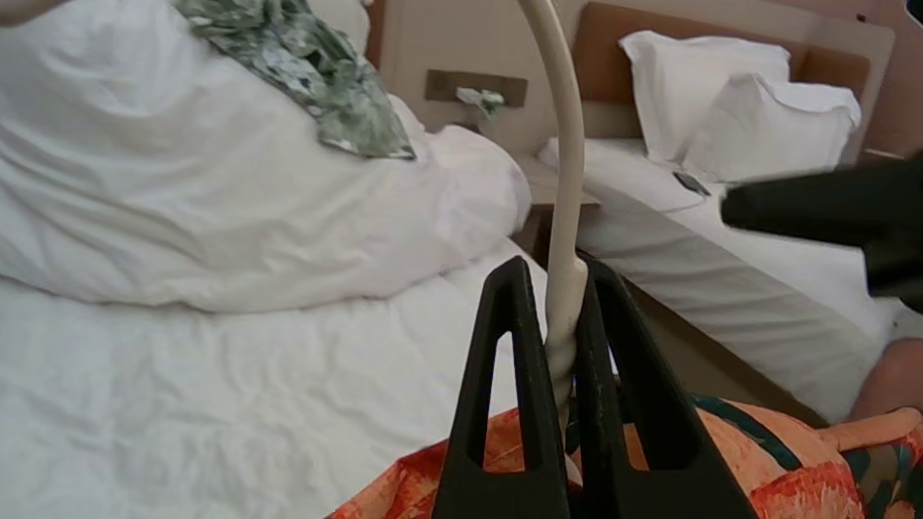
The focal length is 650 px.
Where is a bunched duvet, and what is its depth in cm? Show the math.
Pixel: (158, 191)
Edge pixels: (180, 303), (202, 41)
Size in pixels = sqrt((202 - 180)^2 + (303 - 41)^2) = 263 px
Physical size ≈ 36.2 cm
Distance = focal length * physical size / size in pixels = 650 * 36.2 / 263 = 89.5 cm
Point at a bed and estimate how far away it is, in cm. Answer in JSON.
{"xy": [59, 417], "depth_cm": 66.5}
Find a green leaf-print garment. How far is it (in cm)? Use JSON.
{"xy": [305, 61], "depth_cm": 92.0}
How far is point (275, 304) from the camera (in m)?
0.90
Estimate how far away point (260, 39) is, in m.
0.92
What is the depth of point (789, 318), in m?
1.42
